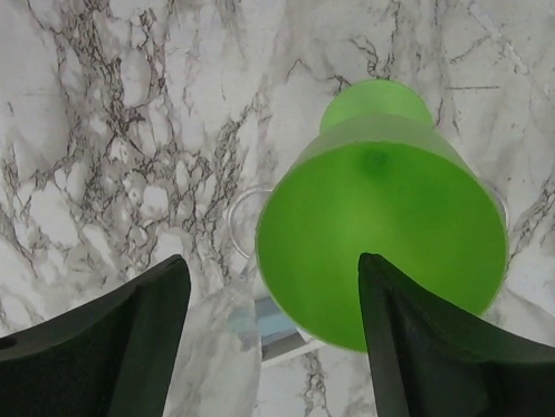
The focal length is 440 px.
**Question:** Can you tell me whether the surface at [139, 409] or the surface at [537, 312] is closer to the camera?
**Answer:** The surface at [139, 409]

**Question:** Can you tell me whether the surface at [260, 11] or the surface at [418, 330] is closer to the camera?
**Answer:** The surface at [418, 330]

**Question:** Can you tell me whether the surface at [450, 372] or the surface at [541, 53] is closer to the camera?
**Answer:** The surface at [450, 372]

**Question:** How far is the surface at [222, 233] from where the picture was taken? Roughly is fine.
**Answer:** 35 centimetres

